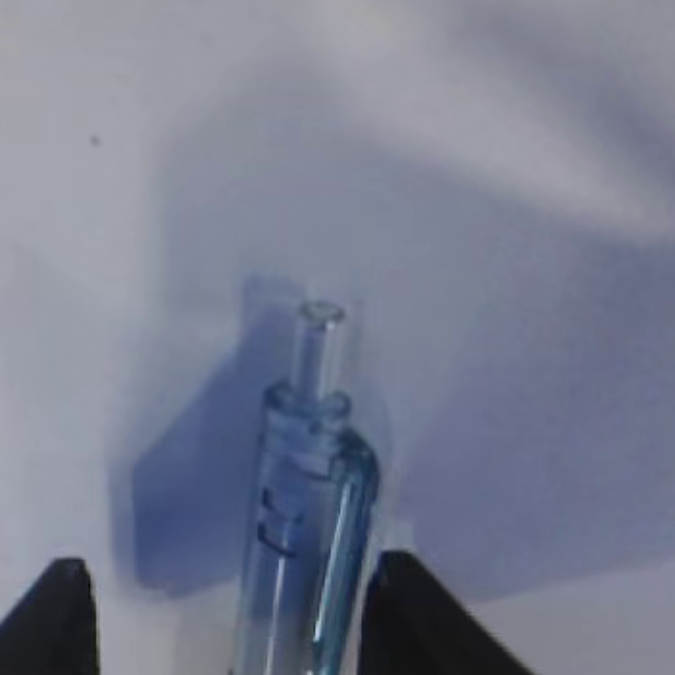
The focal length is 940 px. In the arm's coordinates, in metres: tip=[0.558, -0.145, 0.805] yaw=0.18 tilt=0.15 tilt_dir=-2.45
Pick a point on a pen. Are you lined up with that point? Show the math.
Pen: at (295, 597)
Where the gripper would land: (228, 539)
Gap right in the image ≈ 0.010 m
Gap up in the image ≈ -0.002 m
Image right, in the arm's axes = (cos(yaw), sin(yaw)) = (cos(0.18), sin(0.18)) = (0.984, 0.179)
Image up, in the arm's axes = (-sin(yaw), cos(yaw)) = (-0.179, 0.984)
Move = gap right × image right + gap up × image up = 0.010 × (0.984, 0.179) + (-0.002) × (-0.179, 0.984) = (0.010, 0.000) m
Target = tip + move = (0.558, -0.145) + (0.010, 0.000) = (0.568, -0.145) m
Length of the move = √(0.010² + 0.000²) = 0.010 m
Lined up (within 0.02 m)? 0.010 < 0.02, so yes
